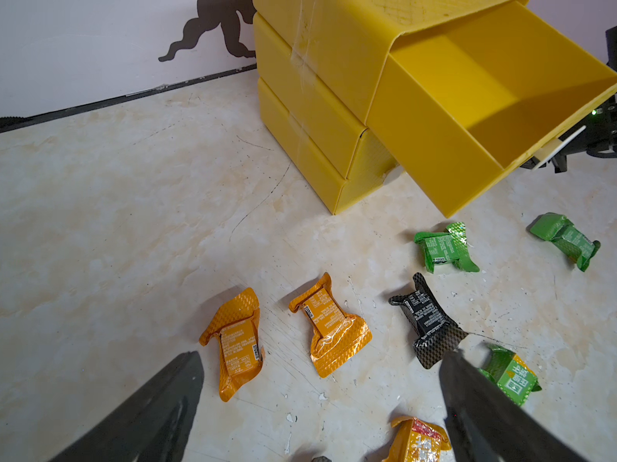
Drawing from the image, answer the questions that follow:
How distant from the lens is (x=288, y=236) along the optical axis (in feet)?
1.114

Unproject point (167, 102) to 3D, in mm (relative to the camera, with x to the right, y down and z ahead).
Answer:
(-230, -198, 420)

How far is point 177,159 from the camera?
0.374 metres

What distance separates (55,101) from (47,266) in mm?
269

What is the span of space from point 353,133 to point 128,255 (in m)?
0.285

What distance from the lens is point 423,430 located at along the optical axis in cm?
24.6

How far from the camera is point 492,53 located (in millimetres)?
263

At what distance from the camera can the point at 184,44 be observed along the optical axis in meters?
0.435

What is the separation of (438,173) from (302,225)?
0.652 feet

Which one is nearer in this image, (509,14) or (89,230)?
(509,14)

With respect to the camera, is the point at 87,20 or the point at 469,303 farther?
the point at 87,20

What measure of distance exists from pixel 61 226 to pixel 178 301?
17.2 centimetres

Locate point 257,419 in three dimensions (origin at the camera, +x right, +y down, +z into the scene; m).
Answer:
(-0.048, 0.168, 0.254)

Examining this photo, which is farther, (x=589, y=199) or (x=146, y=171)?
(x=589, y=199)

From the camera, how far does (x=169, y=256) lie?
0.313 m

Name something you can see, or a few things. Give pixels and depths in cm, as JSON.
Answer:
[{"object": "orange cookie packet", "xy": [236, 343], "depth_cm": 26.3}]

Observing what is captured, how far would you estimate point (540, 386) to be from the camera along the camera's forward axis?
10.88 inches

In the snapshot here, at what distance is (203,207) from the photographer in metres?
0.345
